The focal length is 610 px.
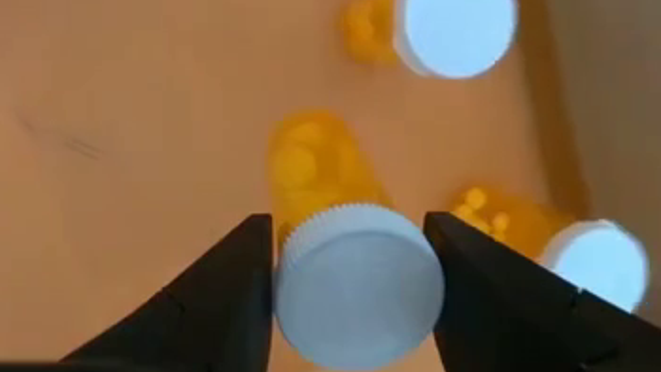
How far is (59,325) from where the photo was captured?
184 millimetres

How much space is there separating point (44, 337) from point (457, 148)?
0.143 meters

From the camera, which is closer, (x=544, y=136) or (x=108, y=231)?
(x=108, y=231)

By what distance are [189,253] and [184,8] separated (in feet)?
0.245

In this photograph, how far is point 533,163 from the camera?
21.1 cm

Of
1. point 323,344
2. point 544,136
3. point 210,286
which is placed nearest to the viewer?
point 210,286

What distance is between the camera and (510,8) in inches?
5.21

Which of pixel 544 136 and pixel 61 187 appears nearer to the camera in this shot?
pixel 61 187

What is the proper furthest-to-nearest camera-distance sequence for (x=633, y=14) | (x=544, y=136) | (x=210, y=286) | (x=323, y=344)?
(x=544, y=136) > (x=633, y=14) > (x=323, y=344) > (x=210, y=286)

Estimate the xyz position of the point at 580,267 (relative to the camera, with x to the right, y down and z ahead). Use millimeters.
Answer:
(59, 19, 152)

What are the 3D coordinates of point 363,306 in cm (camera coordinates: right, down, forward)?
(0.5, 1.9, 9.9)

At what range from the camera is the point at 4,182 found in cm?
17.1

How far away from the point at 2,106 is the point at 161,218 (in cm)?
5.6

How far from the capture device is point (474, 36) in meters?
0.132

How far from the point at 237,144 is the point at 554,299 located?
127 mm

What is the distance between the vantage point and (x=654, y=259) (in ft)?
0.592

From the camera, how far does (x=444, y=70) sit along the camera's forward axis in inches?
5.20

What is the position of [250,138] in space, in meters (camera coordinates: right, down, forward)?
(-0.025, -0.015, 0.187)

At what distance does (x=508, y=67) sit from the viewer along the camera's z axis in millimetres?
202

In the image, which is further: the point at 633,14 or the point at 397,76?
the point at 397,76

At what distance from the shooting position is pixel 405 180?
0.202 meters

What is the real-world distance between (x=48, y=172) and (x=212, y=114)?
5.1cm

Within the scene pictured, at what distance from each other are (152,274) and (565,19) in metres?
0.145
